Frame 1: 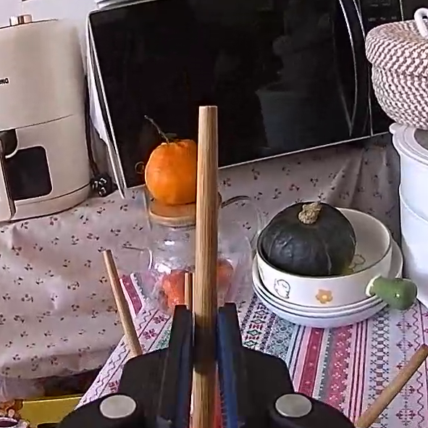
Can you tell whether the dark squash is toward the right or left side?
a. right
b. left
a
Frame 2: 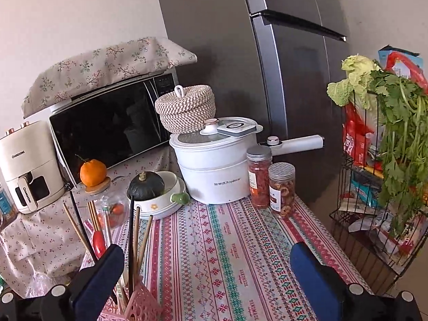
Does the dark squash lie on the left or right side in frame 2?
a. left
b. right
a
